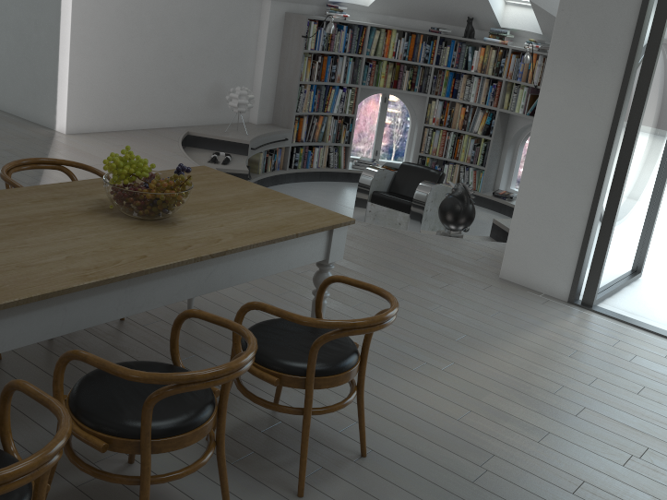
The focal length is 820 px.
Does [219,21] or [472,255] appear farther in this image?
[219,21]

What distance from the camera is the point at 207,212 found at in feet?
11.7

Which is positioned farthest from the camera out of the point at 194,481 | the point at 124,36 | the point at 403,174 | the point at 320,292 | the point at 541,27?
the point at 541,27

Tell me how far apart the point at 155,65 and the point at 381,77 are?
123 inches

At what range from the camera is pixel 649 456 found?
12.2 feet

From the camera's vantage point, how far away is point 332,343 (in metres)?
3.21

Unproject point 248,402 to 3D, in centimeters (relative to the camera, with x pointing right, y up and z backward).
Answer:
(-38, -68, -367)

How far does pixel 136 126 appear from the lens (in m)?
8.70

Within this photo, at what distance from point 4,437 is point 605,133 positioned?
4106 mm

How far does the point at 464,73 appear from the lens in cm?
1047

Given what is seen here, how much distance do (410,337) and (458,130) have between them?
20.9 ft

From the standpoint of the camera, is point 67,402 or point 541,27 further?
point 541,27

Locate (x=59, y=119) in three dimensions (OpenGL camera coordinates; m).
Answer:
(-2.70, 1.29, -8.07)

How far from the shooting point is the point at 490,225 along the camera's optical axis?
32.1ft

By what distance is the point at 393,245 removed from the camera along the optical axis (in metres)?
6.16

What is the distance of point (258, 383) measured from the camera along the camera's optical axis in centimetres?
385

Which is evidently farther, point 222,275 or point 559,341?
point 559,341

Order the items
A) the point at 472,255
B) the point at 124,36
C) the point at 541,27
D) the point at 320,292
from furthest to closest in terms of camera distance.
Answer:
the point at 541,27 > the point at 124,36 > the point at 472,255 > the point at 320,292

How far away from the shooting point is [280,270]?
3.53 m

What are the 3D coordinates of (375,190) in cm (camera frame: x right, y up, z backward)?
(46, 64, -884)

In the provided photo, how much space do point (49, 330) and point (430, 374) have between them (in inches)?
83.9

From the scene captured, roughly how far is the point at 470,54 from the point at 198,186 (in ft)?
23.3

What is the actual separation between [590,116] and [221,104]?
17.6ft
